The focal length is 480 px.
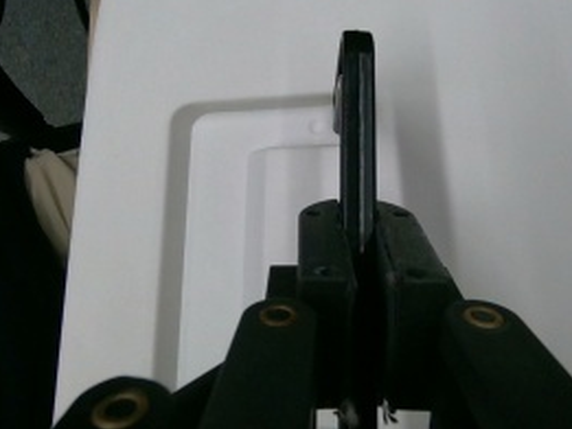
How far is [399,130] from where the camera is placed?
0.129m

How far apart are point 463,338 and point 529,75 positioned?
0.280 ft

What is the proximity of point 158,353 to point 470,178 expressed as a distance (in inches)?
3.85

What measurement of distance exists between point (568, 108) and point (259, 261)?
91mm

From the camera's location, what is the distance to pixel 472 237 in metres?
0.118

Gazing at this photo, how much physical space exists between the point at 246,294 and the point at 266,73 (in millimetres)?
66

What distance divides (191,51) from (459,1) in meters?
0.083

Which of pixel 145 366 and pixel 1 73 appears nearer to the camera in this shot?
pixel 145 366

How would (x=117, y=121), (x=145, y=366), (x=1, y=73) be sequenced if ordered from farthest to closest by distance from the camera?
1. (x=1, y=73)
2. (x=117, y=121)
3. (x=145, y=366)

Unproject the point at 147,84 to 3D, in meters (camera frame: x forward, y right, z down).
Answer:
(0.157, -0.045, -0.043)

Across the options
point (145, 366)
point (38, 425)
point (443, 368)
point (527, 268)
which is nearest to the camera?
point (443, 368)

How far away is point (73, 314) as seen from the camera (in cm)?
14.6

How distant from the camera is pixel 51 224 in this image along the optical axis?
0.437m

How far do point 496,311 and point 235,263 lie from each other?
0.084 m

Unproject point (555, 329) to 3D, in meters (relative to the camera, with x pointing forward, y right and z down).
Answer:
(0.108, 0.062, 0.027)

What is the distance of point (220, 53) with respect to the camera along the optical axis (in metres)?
0.150

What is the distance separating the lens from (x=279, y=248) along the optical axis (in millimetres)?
138

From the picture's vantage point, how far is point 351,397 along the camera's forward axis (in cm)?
8.3

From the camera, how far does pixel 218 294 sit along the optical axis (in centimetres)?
14.2

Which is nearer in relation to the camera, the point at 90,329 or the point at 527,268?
the point at 527,268

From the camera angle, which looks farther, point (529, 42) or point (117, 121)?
point (117, 121)

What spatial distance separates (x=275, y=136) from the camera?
14.3 centimetres

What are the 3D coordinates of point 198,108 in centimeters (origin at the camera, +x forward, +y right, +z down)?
(15.1, -2.8, -3.4)
